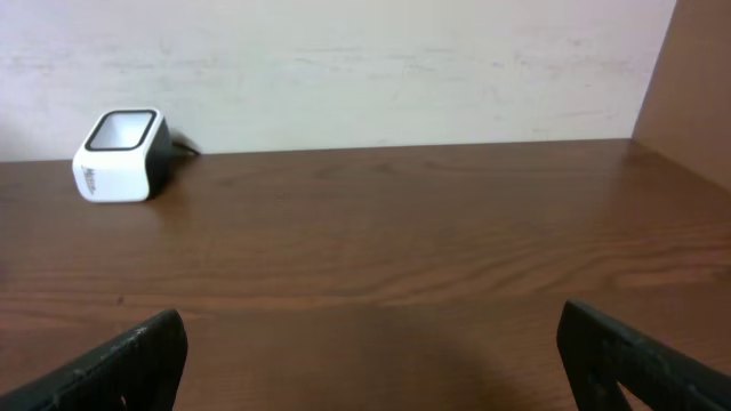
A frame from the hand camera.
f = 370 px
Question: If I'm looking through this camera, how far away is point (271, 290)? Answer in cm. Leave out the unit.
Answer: 33.4

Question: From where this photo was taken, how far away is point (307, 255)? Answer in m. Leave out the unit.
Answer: 0.377

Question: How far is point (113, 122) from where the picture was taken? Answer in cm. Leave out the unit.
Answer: 48.0

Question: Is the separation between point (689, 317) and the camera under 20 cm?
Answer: no

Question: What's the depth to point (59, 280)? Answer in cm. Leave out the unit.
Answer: 34.7

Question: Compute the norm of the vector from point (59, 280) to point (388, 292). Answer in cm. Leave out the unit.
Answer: 31.1

